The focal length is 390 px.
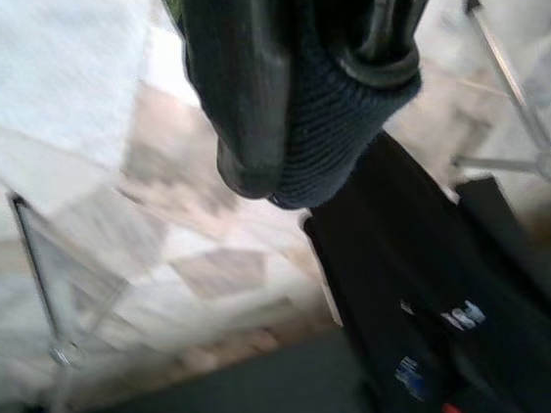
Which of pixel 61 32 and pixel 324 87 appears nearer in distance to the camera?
pixel 324 87

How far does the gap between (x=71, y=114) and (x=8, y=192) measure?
261mm

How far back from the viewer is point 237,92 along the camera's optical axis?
6.9cm

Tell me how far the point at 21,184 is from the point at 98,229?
8.33 inches

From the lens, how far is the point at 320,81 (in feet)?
0.212

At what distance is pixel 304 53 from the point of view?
6.4 centimetres

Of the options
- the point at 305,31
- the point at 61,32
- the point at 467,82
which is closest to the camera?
the point at 305,31

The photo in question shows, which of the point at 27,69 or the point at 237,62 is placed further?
the point at 27,69

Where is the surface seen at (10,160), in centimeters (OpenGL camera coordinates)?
(-56.9, 9.7, -83.5)

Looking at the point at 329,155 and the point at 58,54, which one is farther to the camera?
the point at 58,54

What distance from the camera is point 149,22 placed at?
721 millimetres

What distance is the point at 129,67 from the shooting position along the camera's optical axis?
30.08 inches

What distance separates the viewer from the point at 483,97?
101.5 cm

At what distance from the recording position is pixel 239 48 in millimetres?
65

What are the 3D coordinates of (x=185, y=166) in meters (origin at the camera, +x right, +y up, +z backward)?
(-0.216, 0.094, -0.949)

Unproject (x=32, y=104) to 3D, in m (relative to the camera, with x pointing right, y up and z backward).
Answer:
(-0.476, 0.200, -0.768)

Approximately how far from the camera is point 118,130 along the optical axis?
2.776 feet

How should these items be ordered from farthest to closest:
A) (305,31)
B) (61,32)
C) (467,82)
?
(467,82) → (61,32) → (305,31)

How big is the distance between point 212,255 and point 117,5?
722mm

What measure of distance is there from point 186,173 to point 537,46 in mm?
888

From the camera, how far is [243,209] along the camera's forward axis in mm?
1097

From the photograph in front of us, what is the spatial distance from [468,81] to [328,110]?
1.051 meters

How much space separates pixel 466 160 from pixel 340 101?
1.158 metres
